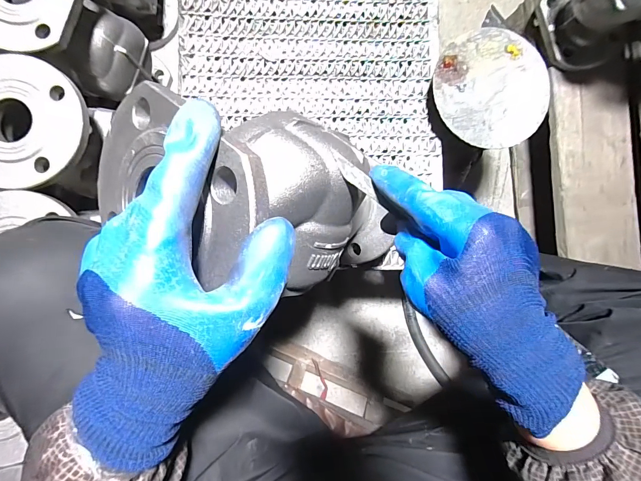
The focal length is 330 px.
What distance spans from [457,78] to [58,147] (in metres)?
0.523

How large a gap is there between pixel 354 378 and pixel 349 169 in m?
0.530

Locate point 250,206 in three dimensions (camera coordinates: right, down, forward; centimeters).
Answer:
(-3.7, -1.8, 17.2)

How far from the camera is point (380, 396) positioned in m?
0.661

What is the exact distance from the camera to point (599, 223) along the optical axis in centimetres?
59.2

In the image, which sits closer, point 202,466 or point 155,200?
point 155,200

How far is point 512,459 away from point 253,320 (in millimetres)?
209

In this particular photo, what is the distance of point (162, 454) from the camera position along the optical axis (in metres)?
0.190

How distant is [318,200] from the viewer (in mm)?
260

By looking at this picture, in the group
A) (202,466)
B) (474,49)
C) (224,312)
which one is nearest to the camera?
(224,312)

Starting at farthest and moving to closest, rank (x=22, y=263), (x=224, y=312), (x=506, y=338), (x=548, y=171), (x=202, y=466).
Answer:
(x=548, y=171) → (x=202, y=466) → (x=22, y=263) → (x=506, y=338) → (x=224, y=312)

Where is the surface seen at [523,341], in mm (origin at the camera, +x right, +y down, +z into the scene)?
(116, 58, 188)

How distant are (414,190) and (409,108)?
333 mm

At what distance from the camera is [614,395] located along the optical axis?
0.715ft

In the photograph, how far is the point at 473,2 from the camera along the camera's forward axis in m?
0.703

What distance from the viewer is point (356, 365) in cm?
69.7

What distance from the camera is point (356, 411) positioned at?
68.8 cm

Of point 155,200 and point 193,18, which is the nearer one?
point 155,200

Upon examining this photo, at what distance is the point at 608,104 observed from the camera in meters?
0.574

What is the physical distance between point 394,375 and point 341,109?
0.537 metres

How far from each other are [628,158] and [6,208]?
0.938 m

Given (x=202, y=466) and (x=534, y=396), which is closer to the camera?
(x=534, y=396)

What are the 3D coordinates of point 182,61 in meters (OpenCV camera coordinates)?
(-0.199, -0.259, 0.475)
